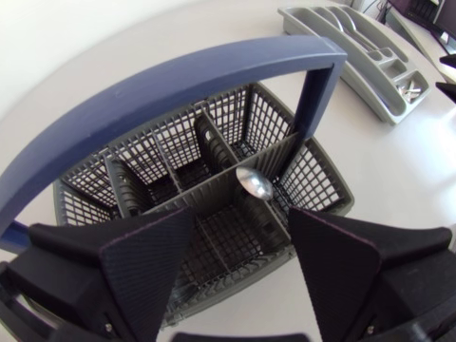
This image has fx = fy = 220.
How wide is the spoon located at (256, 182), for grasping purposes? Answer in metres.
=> Close to 0.019 m.
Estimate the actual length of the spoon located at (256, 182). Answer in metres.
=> Roughly 0.035 m.
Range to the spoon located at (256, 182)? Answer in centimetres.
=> 15.8 cm, roughly.
